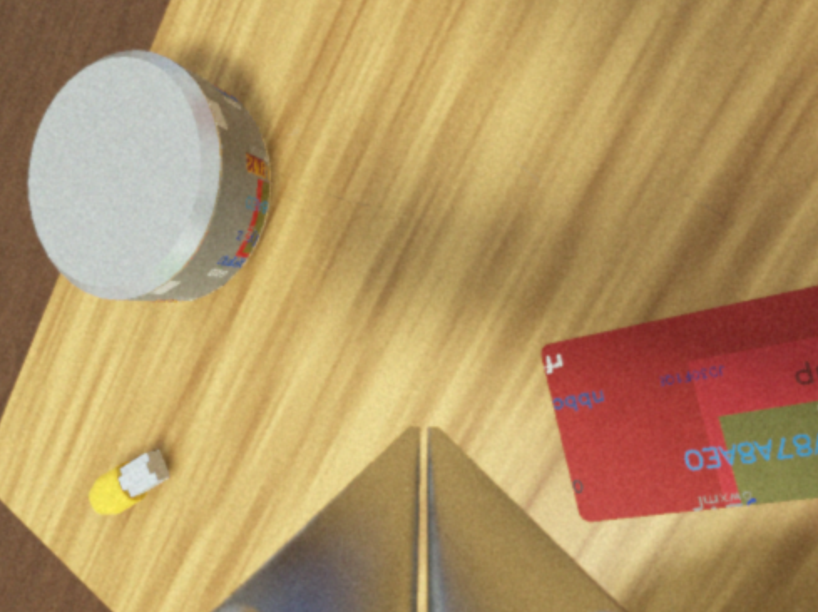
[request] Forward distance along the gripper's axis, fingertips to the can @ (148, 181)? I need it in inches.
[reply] About 3.8 inches along the axis.
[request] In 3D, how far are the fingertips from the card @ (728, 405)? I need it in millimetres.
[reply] I estimate 96 millimetres.
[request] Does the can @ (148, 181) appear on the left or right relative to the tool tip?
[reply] Left.
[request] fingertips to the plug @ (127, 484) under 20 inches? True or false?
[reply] true
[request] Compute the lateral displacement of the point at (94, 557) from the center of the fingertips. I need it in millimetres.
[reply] That's 138 millimetres to the left.
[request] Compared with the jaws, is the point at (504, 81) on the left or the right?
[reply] The point at (504, 81)? right.
